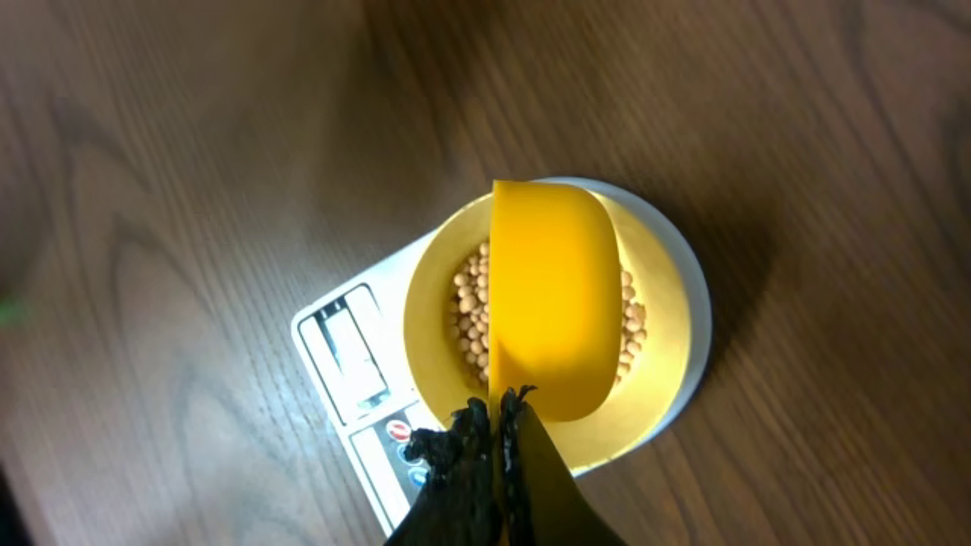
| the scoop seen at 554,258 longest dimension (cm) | 5.8 |
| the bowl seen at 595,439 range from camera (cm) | 20.8 |
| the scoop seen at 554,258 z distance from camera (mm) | 114 |
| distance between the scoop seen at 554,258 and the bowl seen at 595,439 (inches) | 4.9 |
